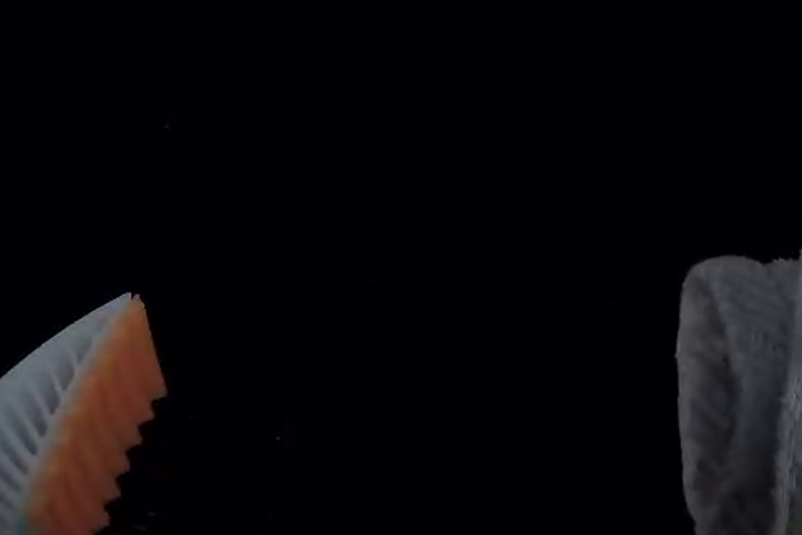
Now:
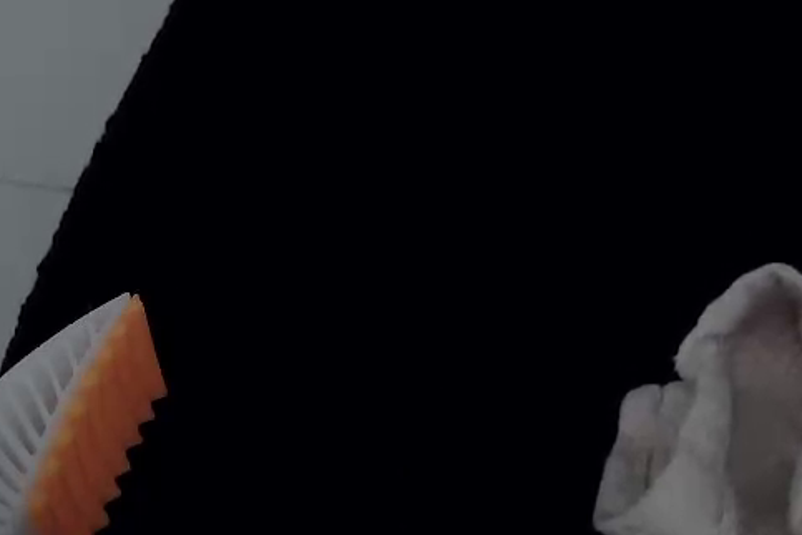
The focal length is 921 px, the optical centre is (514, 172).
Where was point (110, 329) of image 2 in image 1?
on the gripper
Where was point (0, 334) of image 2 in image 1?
out of view
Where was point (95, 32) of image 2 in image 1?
out of view
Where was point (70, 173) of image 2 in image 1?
out of view
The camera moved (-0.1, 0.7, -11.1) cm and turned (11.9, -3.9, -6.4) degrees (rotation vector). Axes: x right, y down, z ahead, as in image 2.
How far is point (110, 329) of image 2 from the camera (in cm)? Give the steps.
Same point in image 1: it moves with the camera, so can't triangulate
Estimated depth ≈ 10.9 cm
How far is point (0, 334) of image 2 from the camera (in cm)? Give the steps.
Same point in image 1: out of view, so can't triangulate
Estimated depth ≈ 29.3 cm
